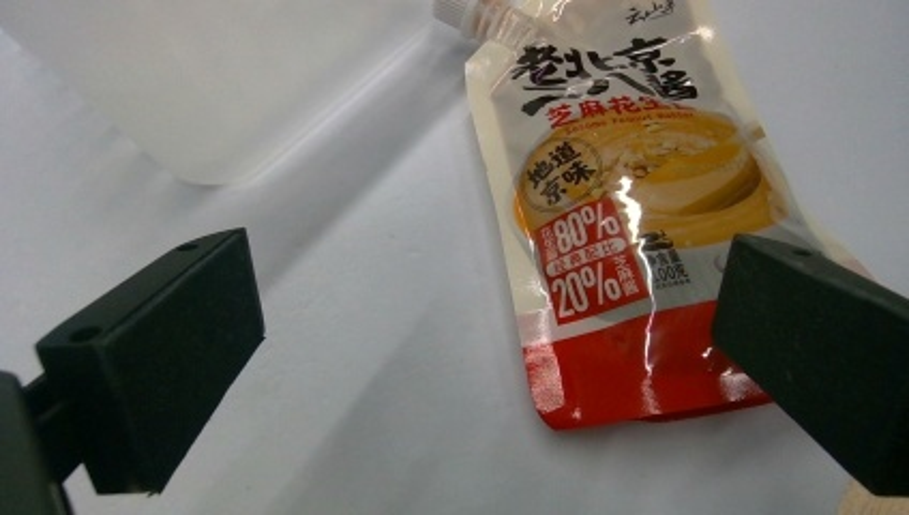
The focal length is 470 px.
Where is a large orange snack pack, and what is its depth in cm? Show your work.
Pixel: (633, 168)
Opposite edges: (500, 227), (773, 158)
Apparent span = √((773 − 500)² + (227 − 158)²) = 282 px
Real span ≈ 8.5 cm
Distance = focal length × real span ÷ apparent span = 470 × 8.5 ÷ 282 = 14.2 cm
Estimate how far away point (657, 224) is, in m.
0.119
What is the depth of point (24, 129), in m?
0.202
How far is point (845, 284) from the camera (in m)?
0.064
